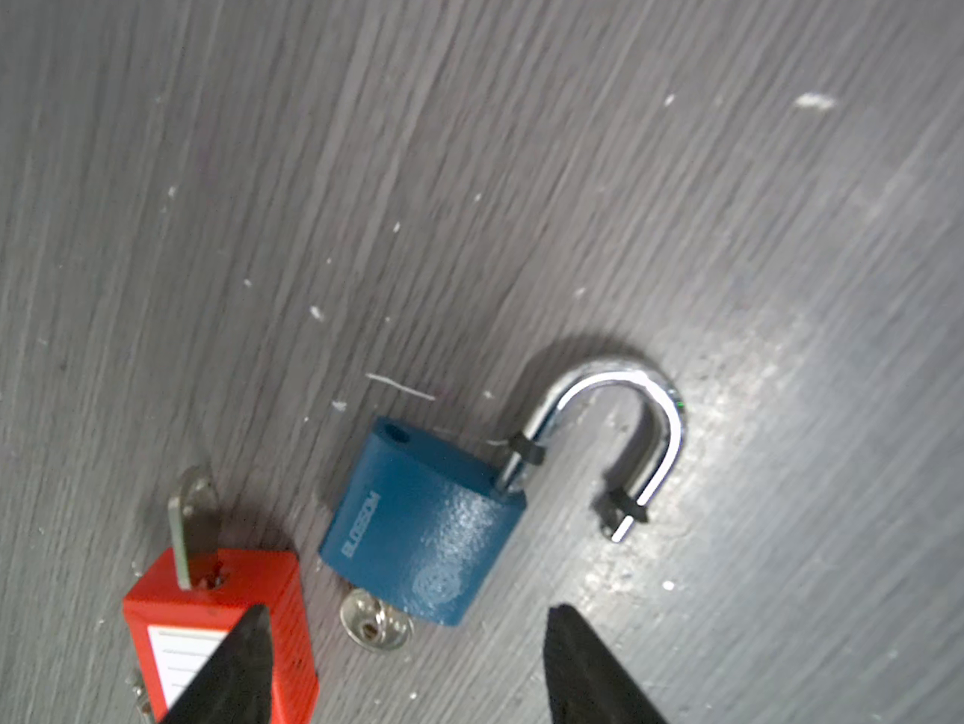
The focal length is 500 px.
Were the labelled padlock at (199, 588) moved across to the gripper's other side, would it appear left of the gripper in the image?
no
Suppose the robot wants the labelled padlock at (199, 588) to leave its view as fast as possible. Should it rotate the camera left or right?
right
